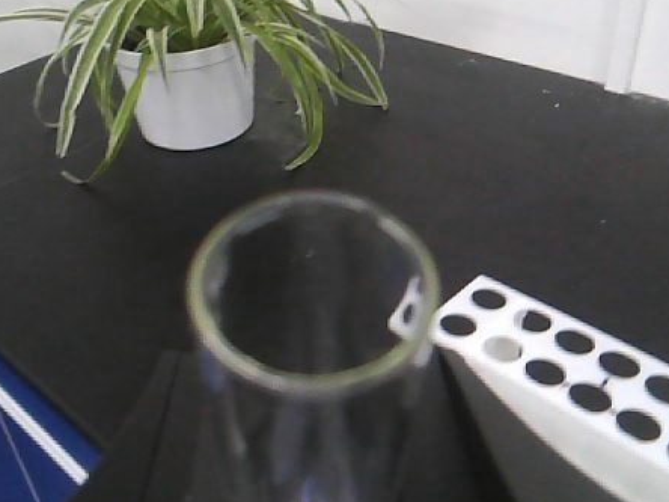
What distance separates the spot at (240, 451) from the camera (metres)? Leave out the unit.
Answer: 0.087
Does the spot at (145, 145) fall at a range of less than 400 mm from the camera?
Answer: Nope
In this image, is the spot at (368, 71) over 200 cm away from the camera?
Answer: Nope
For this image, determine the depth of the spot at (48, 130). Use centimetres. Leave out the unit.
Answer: 91.5
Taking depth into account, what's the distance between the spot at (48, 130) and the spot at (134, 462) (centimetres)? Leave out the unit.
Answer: 90.4
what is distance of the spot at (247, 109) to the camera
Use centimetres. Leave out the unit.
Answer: 87.5
